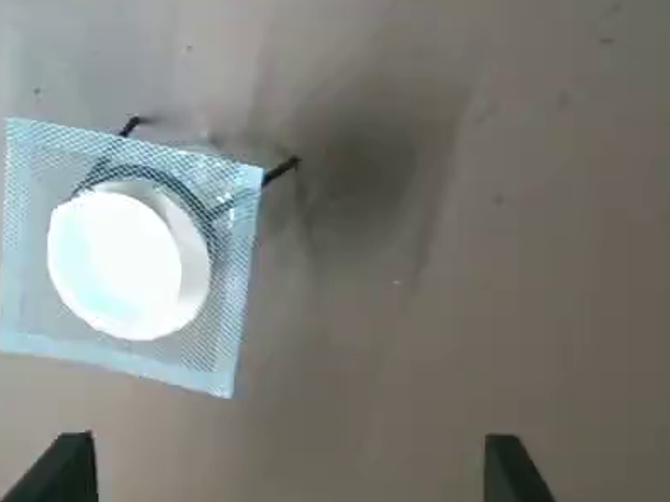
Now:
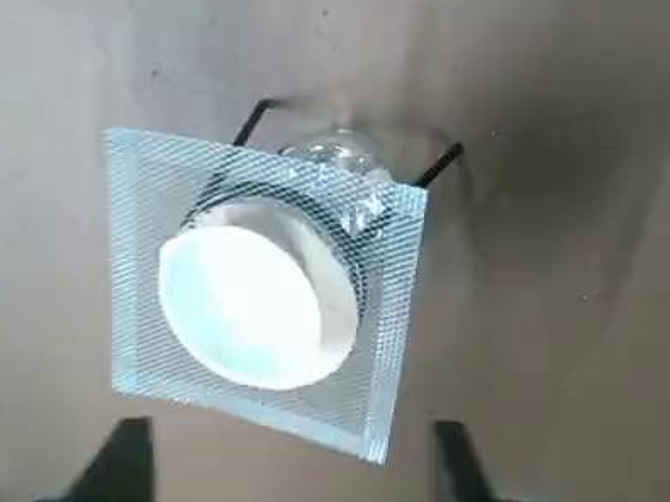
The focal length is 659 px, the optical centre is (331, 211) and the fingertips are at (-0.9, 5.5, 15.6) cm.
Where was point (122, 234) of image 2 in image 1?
[14, 209]
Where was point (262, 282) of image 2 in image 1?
[135, 242]
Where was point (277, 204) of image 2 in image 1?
[150, 183]
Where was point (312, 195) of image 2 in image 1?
[180, 178]
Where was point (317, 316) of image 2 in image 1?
[178, 272]
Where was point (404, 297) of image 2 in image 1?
[246, 258]
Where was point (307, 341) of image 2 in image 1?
[169, 296]
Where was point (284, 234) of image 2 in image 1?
[155, 204]
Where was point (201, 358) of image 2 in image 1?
[79, 314]
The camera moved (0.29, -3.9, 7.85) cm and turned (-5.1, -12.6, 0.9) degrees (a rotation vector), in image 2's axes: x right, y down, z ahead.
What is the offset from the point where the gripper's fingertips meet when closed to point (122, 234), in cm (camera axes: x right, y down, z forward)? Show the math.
Same point in image 1: (14, 209)
Lens distortion: small
With the camera's turn undone = (14, 209) rotated by (5.1, 12.6, -0.9) degrees = (177, 156)
Parallax in y = 156 − 234 = -78 px
Pixels from centre = 156 − 211 = -55 px
Depth = (focal length × move down − pixels from centre × move ahead) ÷ parallax = (659 × (-3.9) − (-55) × 7.85) ÷ (-78) = (-2570.1 − (-431.75)) ÷ (-78) = -2138.35 ÷ (-78) = 27.4 cm
Right of the camera = (x − centre x) × depth ÷ focal length = (122 − 331) × 27.4 ÷ 659 = -8.7 cm
Down from the camera = (y − centre y) × depth ÷ focal length = (234 − 211) × 27.4 ÷ 659 = 1.0 cm
Offset = (right, down, depth) − fingertips = (-8.7, 1.0, 27.4) − (-0.9, 5.5, 15.6) = (-7.8, -4.5, 11.8) cm
Between the fingers? no
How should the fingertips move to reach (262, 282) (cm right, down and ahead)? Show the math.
Same point in image 1: (135, 242)
Lens distortion: small
With the camera's turn undone = (135, 242) rotated by (5.1, 12.6, -0.9) degrees = (285, 185)
Parallax in y = 185 − 282 = -97 px
Pixels from centre = 185 − 211 = -26 px
Depth = (focal length × move down − pixels from centre × move ahead) ÷ parallax = (659 × (-3.9) − (-26) × 7.85) ÷ (-97) = (-2570.1 − (-204.1)) ÷ (-97) = -2366 ÷ (-97) = 24.4 cm
Right of the camera = (x − centre x) × depth ÷ focal length = (262 − 331) × 24.4 ÷ 659 = -2.6 cm
Down from the camera = (y − centre y) × depth ÷ focal length = (282 − 211) × 24.4 ÷ 659 = 2.6 cm
Offset = (right, down, depth) − fingertips = (-2.6, 2.6, 24.4) − (-0.9, 5.5, 15.6) = (-1.7, -2.9, 8.8) cm
Between the fingers? no
